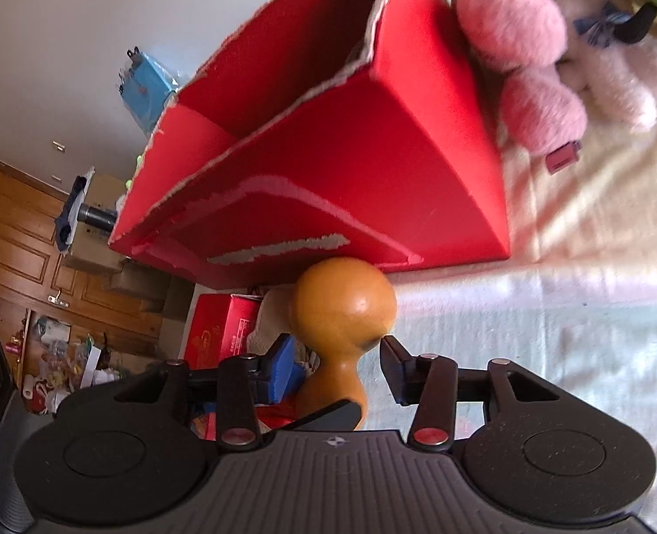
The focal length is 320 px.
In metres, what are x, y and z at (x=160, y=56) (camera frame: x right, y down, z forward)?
(-0.407, -0.500, 0.584)

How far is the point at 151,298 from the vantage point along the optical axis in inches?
41.39

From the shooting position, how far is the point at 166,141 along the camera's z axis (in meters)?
0.26

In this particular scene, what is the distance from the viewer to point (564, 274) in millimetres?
147

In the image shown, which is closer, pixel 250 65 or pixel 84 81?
pixel 250 65

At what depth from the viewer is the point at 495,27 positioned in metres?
0.10

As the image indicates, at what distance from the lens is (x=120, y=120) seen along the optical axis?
0.80 metres

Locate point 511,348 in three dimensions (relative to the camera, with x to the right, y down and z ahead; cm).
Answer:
(10.2, 4.7, 15.8)

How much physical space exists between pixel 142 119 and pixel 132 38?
223 millimetres

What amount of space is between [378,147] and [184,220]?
0.12 meters

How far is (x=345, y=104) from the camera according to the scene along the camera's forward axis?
0.278 feet

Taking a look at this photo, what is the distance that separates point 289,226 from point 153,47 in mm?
745

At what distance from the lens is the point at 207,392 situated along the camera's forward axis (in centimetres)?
8.3

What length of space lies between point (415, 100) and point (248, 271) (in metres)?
0.19

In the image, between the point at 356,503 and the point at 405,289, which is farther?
the point at 405,289

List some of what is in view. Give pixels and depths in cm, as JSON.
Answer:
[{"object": "orange wooden gourd", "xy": [342, 323], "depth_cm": 13.8}]

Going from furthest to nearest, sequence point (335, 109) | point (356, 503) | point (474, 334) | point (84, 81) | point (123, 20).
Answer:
point (84, 81), point (123, 20), point (474, 334), point (335, 109), point (356, 503)

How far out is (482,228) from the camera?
0.481ft
